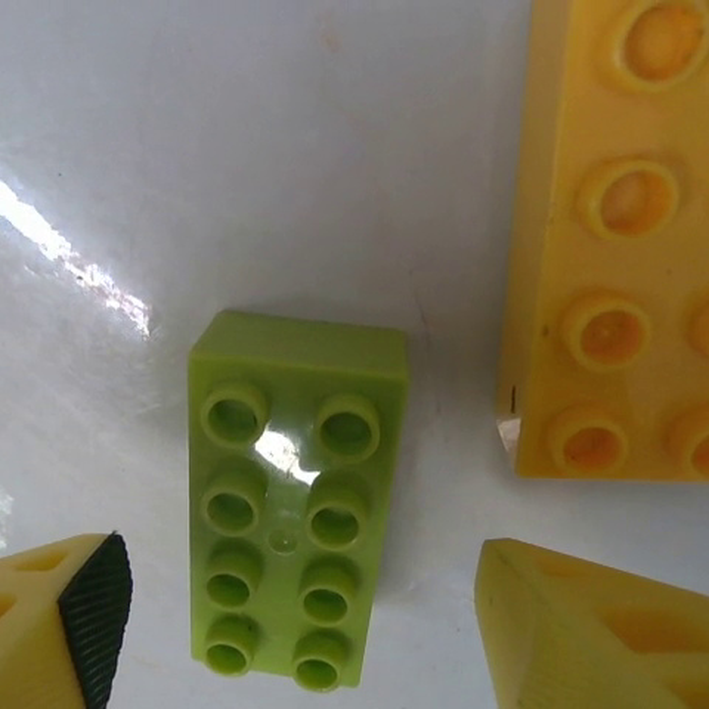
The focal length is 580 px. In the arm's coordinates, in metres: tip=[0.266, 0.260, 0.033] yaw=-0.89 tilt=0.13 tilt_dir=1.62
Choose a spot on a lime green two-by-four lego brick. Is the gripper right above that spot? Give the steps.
Lime green two-by-four lego brick: pixel (296, 539)
Spot straight below the gripper: (300, 562)
Gap right in the picture: about -0.002 m
Gap up in the picture: about 0.004 m
Picture right, in the arm's axes = (cos(yaw), sin(yaw)) = (cos(-0.89), sin(-0.89)) = (0.629, -0.777)
Picture up, in the arm's axes = (-sin(yaw), cos(yaw)) = (0.777, 0.629)
Move = gap right * picture right + gap up * picture up = -0.002 * (0.629, -0.777) + 0.004 * (0.777, 0.629) = (0.002, 0.004) m
New position = tip + move = (0.266, 0.260) + (0.002, 0.004) = (0.268, 0.264) m
Length of the move = sqrt(0.002^2 + 0.004^2) = 0.004 m
Lined up (within 0.02 m)? 0.004 < 0.02, so yes
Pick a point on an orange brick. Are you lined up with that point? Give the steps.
Orange brick: pixel (643, 237)
Spot straight below the gripper: (300, 562)
Gap right in the picture: about 0.040 m
Gap up in the picture: about 0.054 m
Picture right, in the arm's axes = (cos(yaw), sin(yaw)) = (cos(-0.89), sin(-0.89)) = (0.629, -0.777)
Picture up, in the arm's axes = (-sin(yaw), cos(yaw)) = (0.777, 0.629)
Move = gap right * picture right + gap up * picture up = 0.040 * (0.629, -0.777) + 0.054 * (0.777, 0.629) = (0.067, 0.003) m
New position = tip + move = (0.266, 0.260) + (0.067, 0.003) = (0.333, 0.263) m
Length of the move = sqrt(0.067^2 + 0.003^2) = 0.067 m
Lined up (within 0.02 m)? 0.067 >= 0.02, so no
